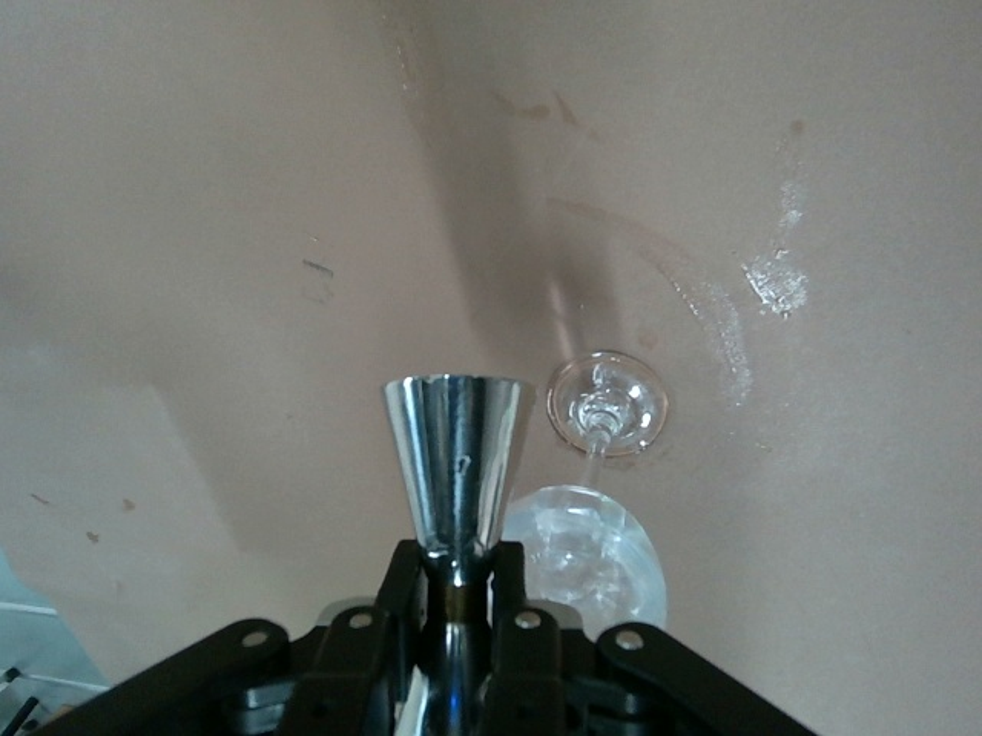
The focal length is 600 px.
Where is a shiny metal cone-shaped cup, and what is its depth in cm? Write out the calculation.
Pixel: (458, 425)
Edge pixels: (451, 584), (460, 376)
Span in the image = √((460 − 451)² + (584 − 376)²) = 208 px
Actual span ≈ 5.0 cm
Distance from the camera = focal length × actual span / span in the image = 600 × 5.0 / 208 = 14.4 cm
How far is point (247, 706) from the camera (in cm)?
10.6
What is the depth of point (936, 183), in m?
0.247
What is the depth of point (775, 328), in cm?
29.5
